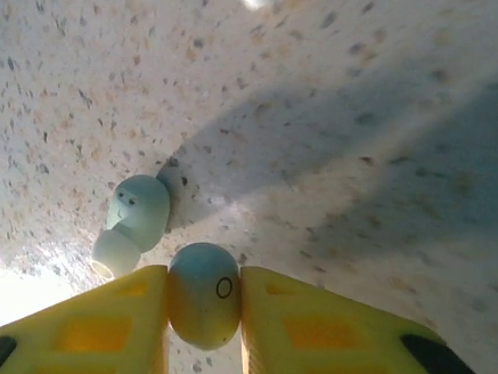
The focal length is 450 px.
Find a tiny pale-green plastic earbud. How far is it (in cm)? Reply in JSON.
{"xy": [204, 298], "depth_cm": 8.6}
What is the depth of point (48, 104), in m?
0.146
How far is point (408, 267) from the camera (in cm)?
8.5
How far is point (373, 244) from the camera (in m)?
0.089
